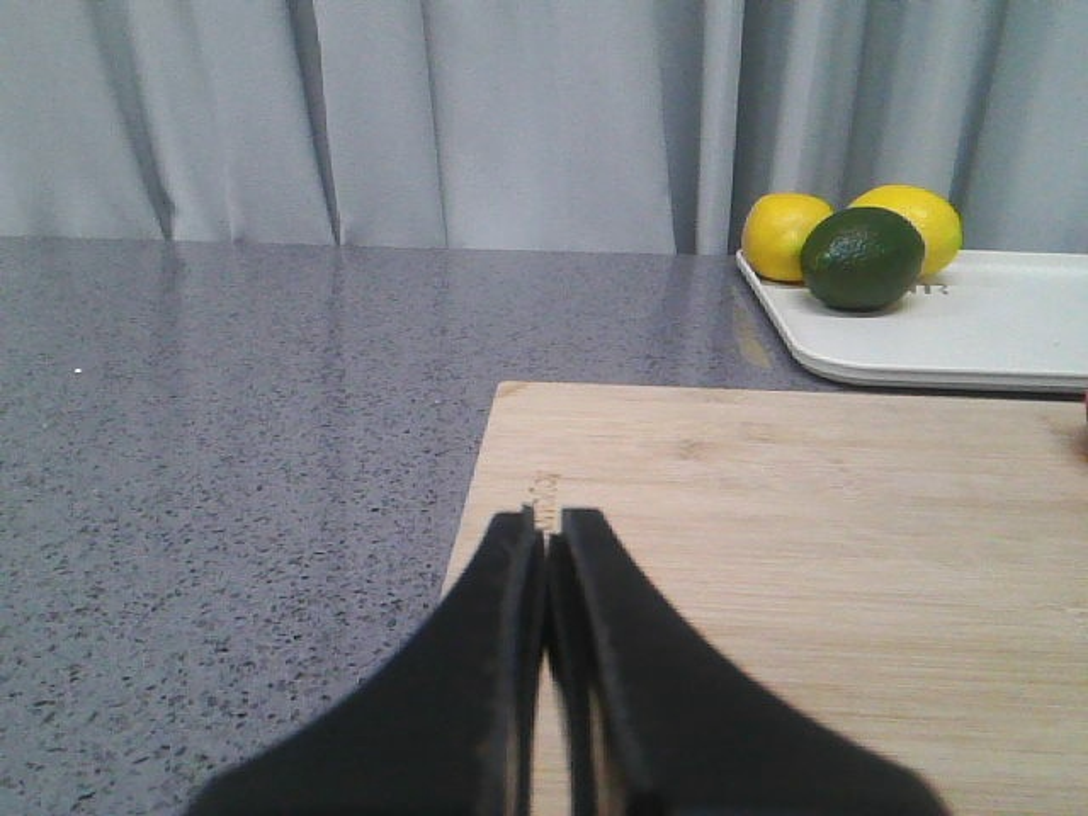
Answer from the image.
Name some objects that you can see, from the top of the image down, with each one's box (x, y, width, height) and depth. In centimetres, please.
white tray: [738, 250, 350, 143]; 52.5 cm
wooden cutting board: [447, 382, 641, 434]; 25.0 cm

